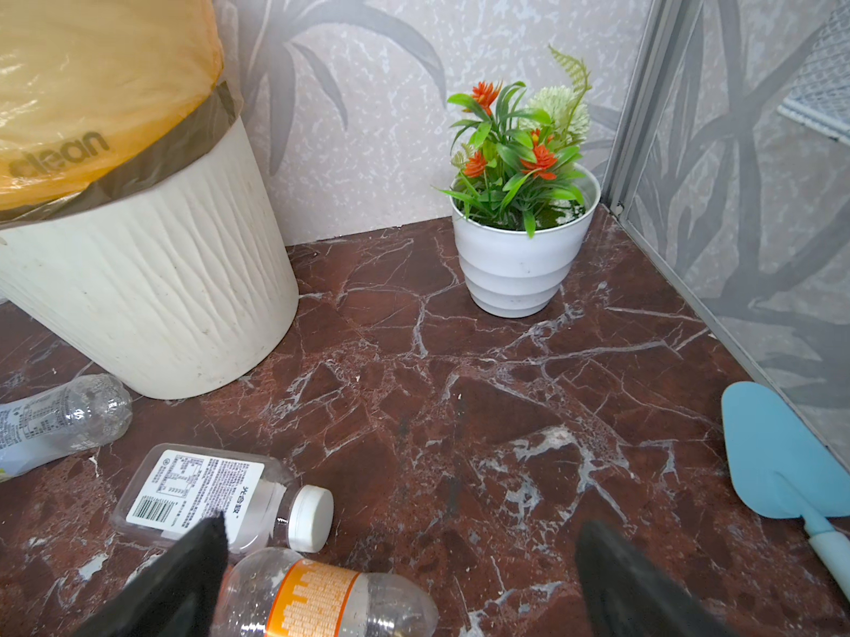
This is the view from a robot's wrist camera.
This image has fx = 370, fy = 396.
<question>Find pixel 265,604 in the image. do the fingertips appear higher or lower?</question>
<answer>Higher.</answer>
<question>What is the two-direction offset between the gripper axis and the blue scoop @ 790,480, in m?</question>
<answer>Right 0.274m and down 0.114m.</answer>
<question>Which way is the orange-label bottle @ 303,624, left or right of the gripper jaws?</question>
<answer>Left.</answer>
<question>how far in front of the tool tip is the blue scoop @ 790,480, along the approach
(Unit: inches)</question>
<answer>About 4.5in.</answer>
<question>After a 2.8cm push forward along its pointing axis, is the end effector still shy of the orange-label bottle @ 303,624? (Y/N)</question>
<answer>Y.</answer>
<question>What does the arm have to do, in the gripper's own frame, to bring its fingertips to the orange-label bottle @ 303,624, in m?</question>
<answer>Left 0.048m, down 0.137m and forward 0.048m.</answer>
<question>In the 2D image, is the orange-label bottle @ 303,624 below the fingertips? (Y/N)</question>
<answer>Y.</answer>
